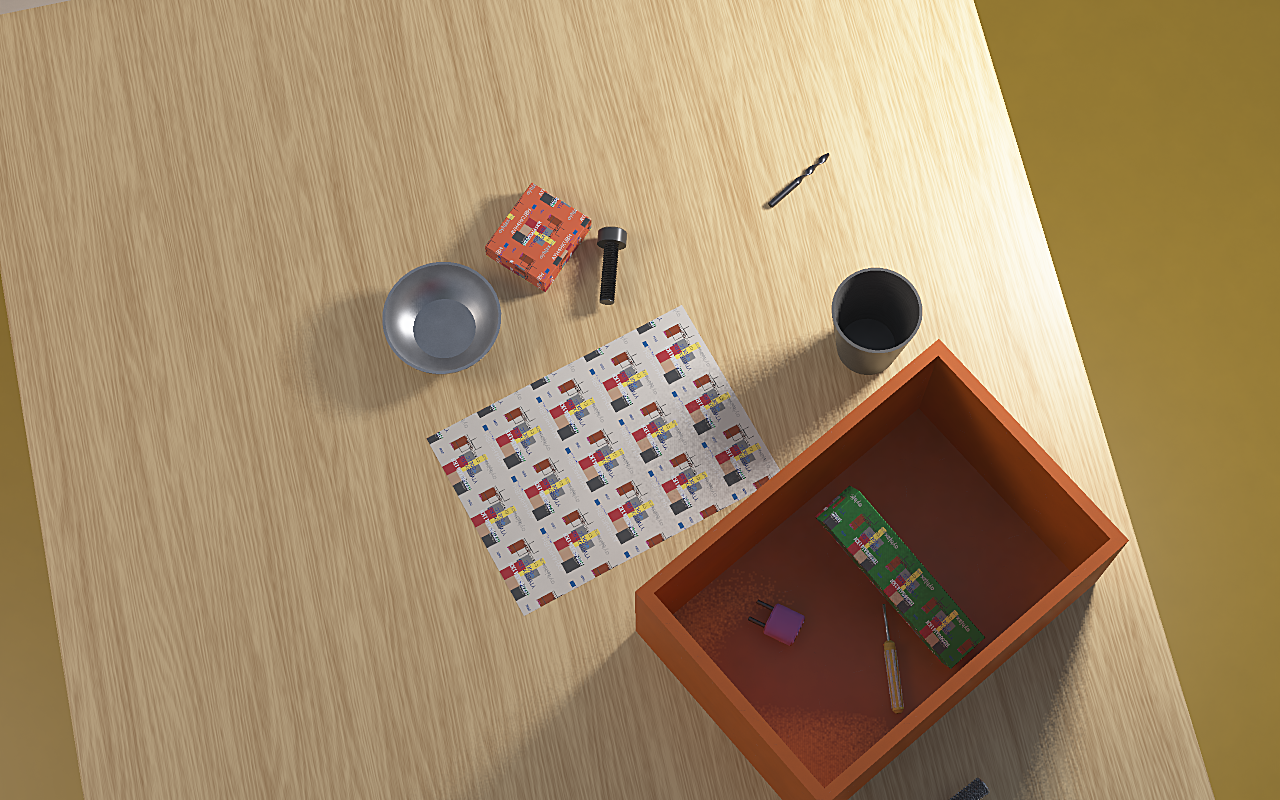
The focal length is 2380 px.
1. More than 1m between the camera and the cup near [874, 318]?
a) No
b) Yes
b) Yes
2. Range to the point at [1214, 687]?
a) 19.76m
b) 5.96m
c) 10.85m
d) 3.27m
d) 3.27m
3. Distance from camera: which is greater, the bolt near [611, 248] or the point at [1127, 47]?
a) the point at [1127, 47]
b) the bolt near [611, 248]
a) the point at [1127, 47]
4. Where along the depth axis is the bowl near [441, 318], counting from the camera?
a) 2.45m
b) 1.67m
a) 2.45m
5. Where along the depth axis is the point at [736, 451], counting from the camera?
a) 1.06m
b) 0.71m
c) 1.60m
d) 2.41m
d) 2.41m
